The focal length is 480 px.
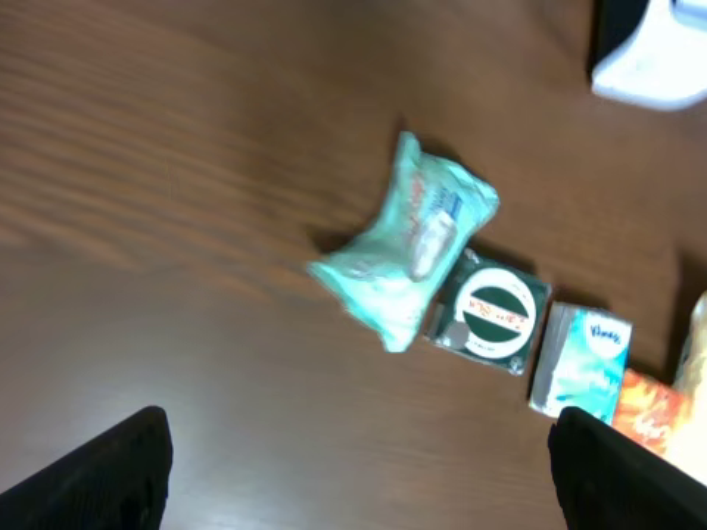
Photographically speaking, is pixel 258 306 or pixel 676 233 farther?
pixel 676 233

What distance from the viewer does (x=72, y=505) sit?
6.9 centimetres

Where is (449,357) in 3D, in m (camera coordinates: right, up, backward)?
(0.064, -0.061, -0.317)

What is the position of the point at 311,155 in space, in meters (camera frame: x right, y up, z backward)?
(-0.026, 0.068, -0.296)

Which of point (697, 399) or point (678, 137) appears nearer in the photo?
point (697, 399)

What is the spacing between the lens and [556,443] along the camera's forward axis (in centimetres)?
8.9

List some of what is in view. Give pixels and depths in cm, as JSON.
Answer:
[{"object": "scanner", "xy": [679, 43], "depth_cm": 29.0}, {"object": "teal packet", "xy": [408, 234], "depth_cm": 28.0}]

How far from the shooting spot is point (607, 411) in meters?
0.307

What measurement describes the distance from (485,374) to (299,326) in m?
0.131

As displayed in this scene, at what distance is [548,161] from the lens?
0.335 metres

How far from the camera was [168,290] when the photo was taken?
0.276 metres

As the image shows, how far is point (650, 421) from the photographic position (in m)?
0.317

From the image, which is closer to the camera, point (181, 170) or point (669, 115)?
point (181, 170)

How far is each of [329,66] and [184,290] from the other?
0.534 feet

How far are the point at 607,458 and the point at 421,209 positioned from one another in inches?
8.56

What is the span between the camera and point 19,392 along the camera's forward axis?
0.258 metres

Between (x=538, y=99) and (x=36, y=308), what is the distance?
0.342 metres

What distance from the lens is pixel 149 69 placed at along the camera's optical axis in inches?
10.81
